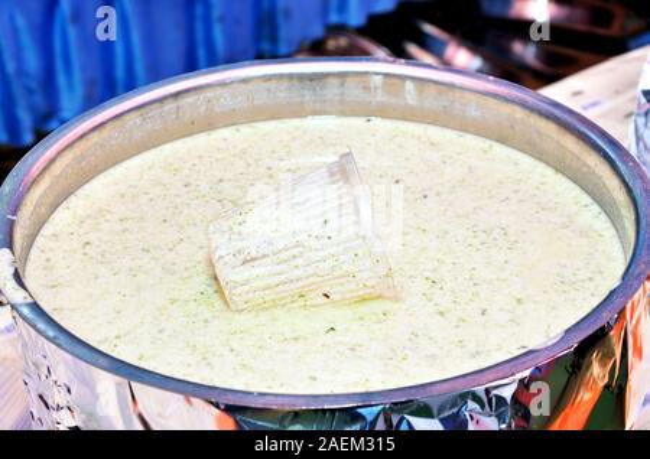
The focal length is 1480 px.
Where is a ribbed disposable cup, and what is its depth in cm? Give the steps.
Pixel: (302, 244)
Edge pixels: (214, 264), (371, 228)
Apparent size = √((371 − 214)² + (264 − 228)²) = 161 px
True size ≈ 8.4 cm
Distance = focal length × true size / apparent size = 1480 × 8.4 / 161 = 77.2 cm
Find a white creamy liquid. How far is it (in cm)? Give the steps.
Pixel: (447, 260)
Edge pixels: (26, 273), (620, 251)
Apparent size = √((620 − 26)² + (273 − 251)²) = 594 px
True size ≈ 33.0 cm
Distance = focal length × true size / apparent size = 1480 × 33.0 / 594 = 82.2 cm
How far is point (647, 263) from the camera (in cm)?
72.4
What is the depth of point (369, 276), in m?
0.77
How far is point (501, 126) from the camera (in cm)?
92.6
